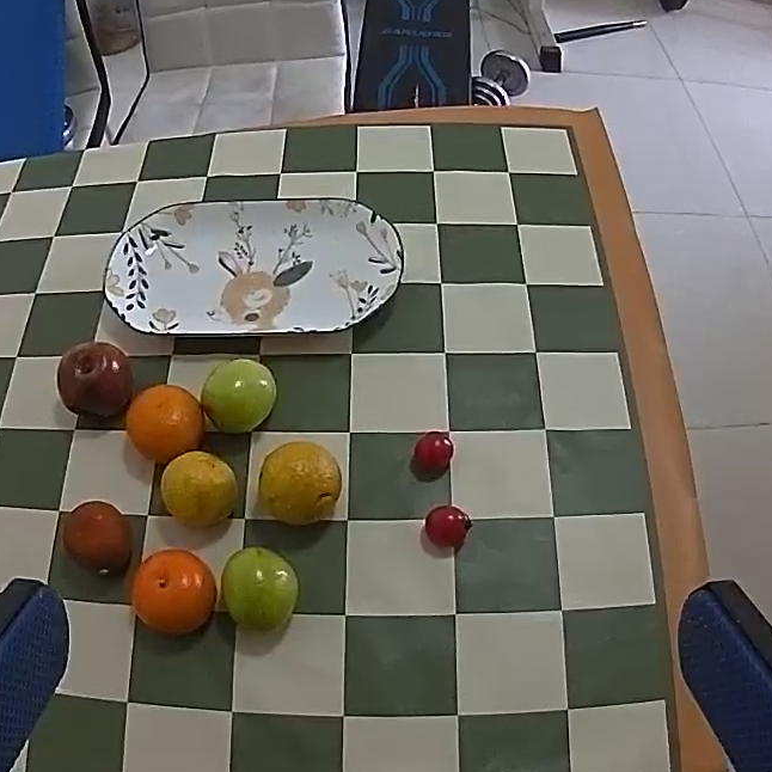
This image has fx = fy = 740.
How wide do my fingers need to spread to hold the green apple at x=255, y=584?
0.055 meters

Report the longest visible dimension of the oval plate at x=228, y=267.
0.283 meters

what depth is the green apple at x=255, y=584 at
0.492 meters

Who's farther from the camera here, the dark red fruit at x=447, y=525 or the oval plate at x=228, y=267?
the oval plate

